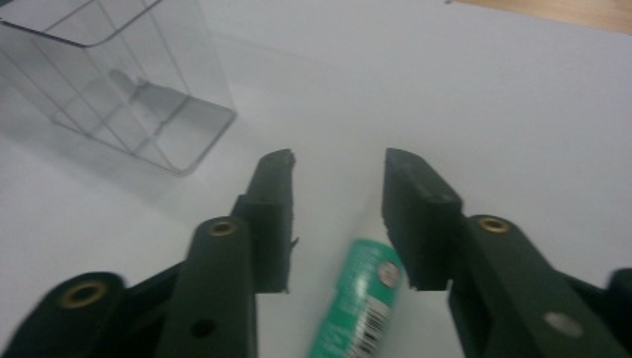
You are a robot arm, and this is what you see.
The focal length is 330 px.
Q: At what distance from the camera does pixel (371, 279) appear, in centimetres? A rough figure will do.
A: approx. 12 cm
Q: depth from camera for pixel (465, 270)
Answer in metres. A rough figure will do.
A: approx. 0.07 m
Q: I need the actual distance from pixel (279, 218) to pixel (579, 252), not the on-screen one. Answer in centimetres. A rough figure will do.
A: approx. 15 cm
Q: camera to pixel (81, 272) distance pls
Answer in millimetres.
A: approx. 160 mm
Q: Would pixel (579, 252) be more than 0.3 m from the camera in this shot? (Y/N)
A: N
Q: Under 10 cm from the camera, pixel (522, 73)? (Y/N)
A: N
